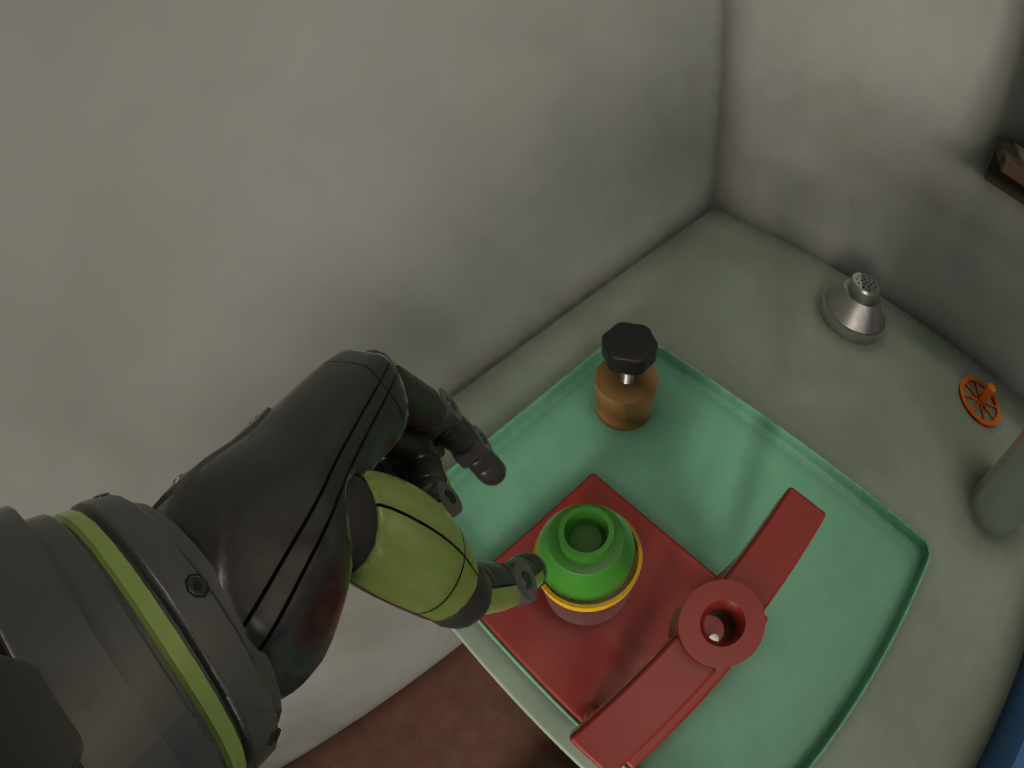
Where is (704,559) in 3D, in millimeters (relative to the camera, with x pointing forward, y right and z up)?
(295, 142, -129)

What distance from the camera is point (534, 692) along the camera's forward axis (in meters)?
0.258

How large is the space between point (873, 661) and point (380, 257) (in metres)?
0.467

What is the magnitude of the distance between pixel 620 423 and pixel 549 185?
21.3cm

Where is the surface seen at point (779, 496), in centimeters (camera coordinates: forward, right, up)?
(31.2, 21.5, -9.1)

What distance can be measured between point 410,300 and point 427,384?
0.190 m

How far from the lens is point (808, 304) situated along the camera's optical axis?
0.441 metres

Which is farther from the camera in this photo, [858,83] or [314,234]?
[858,83]

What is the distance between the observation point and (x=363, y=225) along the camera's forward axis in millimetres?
275

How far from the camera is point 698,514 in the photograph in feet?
1.042

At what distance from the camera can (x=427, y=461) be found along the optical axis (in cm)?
17.3

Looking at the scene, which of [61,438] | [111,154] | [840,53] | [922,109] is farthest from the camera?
[840,53]

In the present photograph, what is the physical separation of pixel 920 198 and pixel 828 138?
5.06 inches

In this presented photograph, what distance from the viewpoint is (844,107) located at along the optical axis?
13.27 inches

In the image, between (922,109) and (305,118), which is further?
(922,109)

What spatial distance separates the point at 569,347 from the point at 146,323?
1.199 ft

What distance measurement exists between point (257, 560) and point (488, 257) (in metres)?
0.334

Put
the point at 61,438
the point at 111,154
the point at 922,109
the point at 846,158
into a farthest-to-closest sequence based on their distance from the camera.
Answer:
the point at 846,158 > the point at 922,109 > the point at 61,438 > the point at 111,154

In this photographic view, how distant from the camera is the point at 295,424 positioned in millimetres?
93

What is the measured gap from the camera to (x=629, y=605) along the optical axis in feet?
0.887

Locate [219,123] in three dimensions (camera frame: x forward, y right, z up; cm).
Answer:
(17.6, -15.5, 13.8)

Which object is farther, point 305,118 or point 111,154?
point 305,118

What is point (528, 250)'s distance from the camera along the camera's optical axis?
0.395 metres
